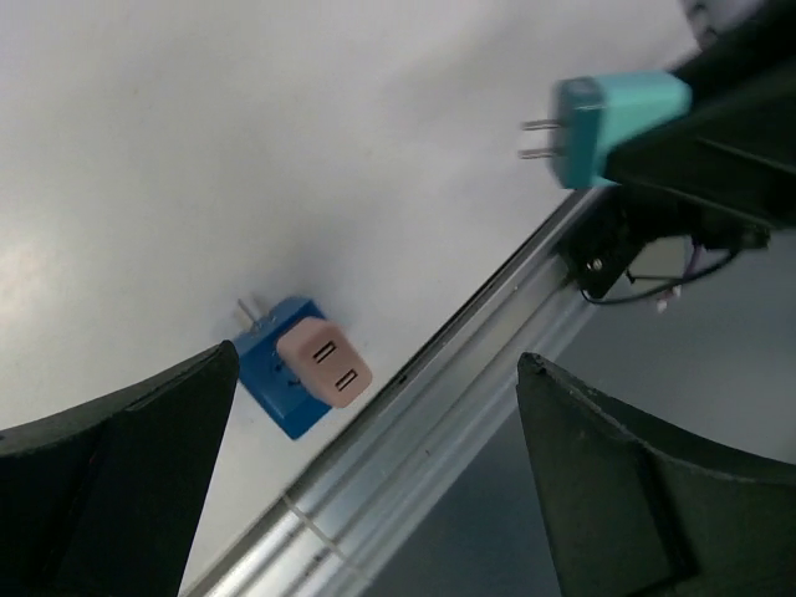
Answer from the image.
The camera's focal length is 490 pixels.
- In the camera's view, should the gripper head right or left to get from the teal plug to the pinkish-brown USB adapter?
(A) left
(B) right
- A
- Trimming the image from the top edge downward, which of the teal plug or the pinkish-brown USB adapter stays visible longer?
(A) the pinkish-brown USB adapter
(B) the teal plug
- A
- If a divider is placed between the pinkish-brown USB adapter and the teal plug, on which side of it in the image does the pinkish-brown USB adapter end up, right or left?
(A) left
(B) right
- A
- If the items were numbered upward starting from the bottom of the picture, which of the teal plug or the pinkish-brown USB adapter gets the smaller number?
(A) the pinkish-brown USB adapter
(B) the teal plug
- A
